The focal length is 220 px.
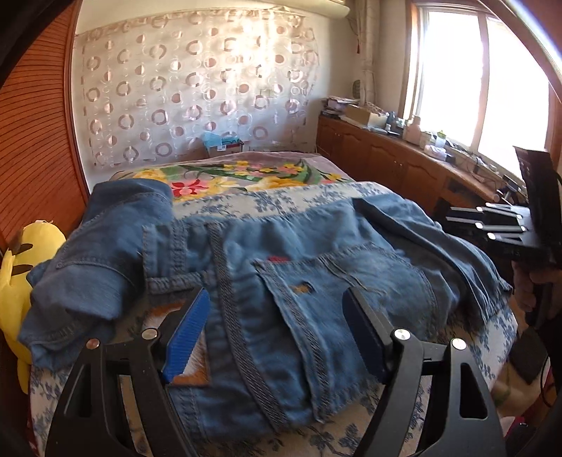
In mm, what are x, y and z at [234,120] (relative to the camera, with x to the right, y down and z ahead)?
(-377, -1061, 1758)

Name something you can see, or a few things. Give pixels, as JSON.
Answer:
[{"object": "blown-out window", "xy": [452, 70]}]

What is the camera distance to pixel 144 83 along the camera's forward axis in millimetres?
1214

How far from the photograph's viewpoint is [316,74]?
5.483 feet

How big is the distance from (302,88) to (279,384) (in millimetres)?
2229

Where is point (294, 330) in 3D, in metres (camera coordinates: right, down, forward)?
(0.013, 0.064, 0.139)

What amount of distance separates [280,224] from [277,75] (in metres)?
1.989

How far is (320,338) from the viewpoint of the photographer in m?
0.137

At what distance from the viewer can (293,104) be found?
71.08 inches

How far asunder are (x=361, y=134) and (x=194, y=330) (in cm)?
187.7

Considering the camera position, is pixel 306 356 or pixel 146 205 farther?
pixel 146 205

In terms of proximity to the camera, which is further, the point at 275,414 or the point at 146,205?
the point at 146,205

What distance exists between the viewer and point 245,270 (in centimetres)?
18.4

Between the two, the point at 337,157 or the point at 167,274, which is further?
the point at 337,157

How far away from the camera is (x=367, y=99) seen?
1.643 metres

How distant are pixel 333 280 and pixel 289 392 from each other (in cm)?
10.4

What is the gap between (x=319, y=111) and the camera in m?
1.938

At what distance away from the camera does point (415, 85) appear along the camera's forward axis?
1.272 meters
